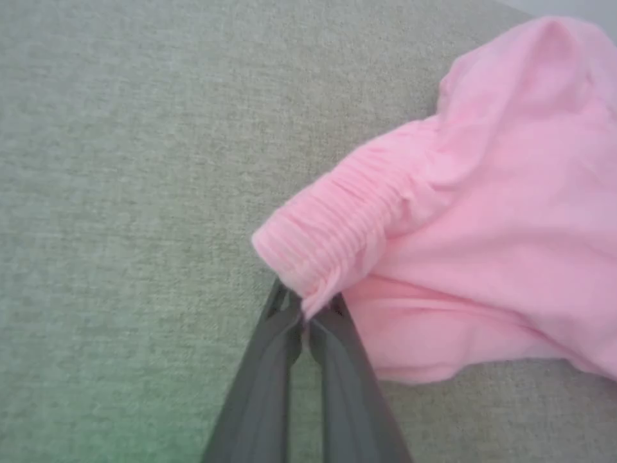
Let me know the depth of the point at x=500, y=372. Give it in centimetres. Roughly 11.1 centimetres from the viewpoint.
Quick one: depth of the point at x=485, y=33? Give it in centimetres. Depth: 21.0 centimetres.
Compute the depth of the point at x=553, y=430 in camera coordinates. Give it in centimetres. Its depth is about 11.0 centimetres.
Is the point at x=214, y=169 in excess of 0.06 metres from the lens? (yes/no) yes
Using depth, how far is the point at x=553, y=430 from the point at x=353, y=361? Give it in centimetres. Roughly 10.2 centimetres.
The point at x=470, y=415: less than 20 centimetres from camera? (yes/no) yes
